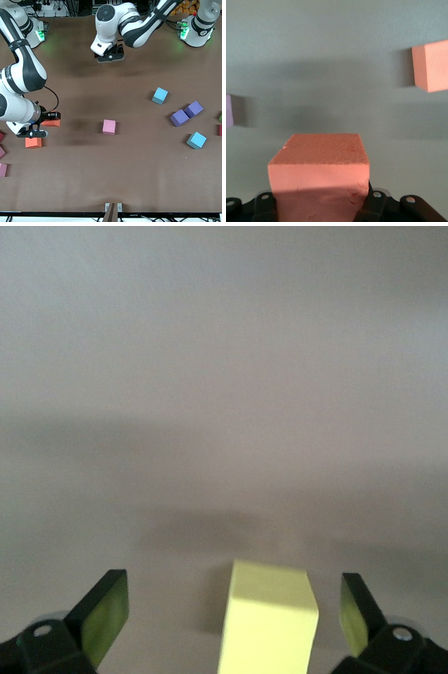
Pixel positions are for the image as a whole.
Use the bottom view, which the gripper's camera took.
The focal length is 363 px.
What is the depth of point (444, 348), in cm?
26.1
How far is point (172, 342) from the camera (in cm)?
26.2
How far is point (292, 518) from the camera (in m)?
0.29
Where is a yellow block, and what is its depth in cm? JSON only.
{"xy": [268, 618], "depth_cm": 24.3}
